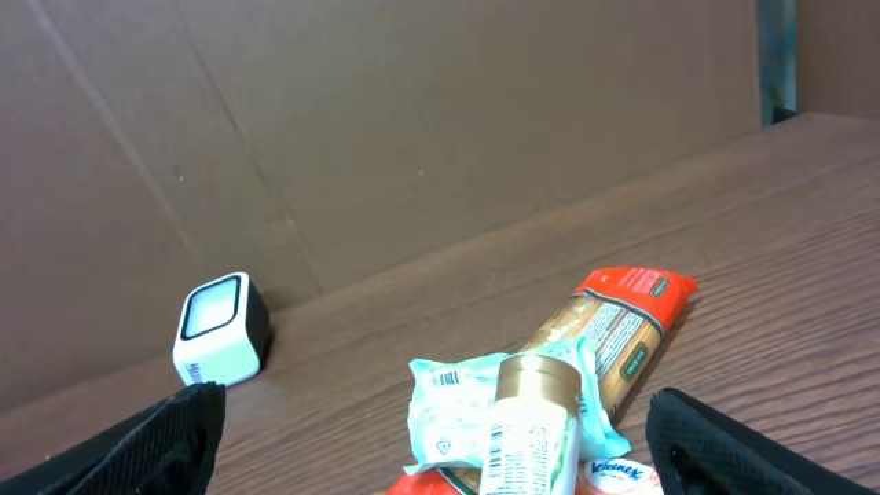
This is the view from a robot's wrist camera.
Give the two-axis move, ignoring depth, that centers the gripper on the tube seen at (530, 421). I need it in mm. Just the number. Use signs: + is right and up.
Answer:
[46, -100]
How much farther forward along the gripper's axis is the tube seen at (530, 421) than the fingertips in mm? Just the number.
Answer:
93
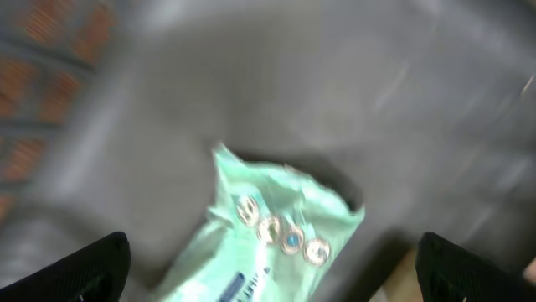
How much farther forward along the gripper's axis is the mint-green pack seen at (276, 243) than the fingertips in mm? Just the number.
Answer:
29
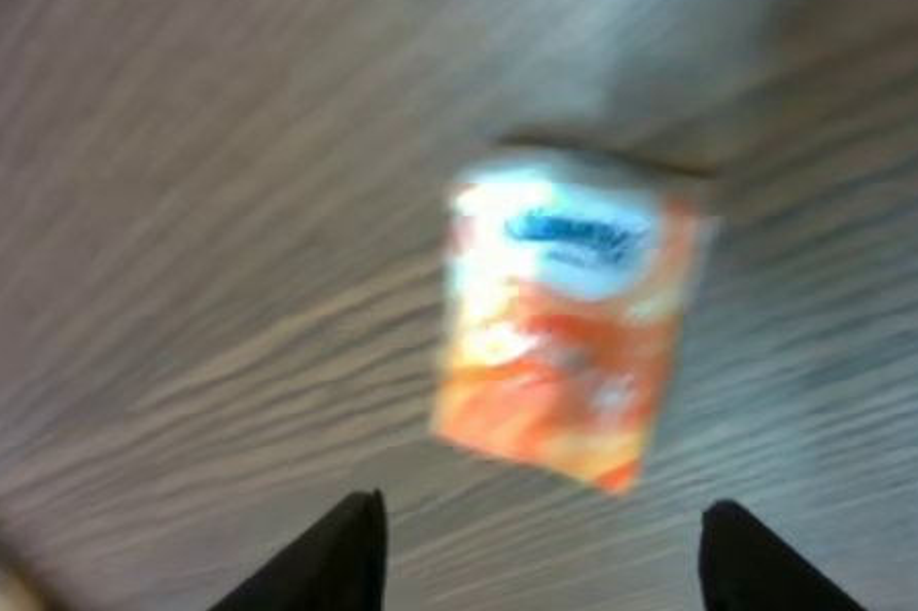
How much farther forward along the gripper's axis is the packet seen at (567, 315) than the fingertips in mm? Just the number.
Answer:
55
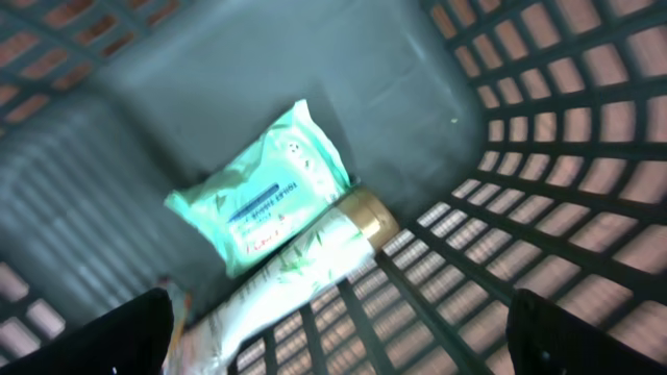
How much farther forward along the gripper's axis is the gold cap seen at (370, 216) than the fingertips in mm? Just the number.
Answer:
141
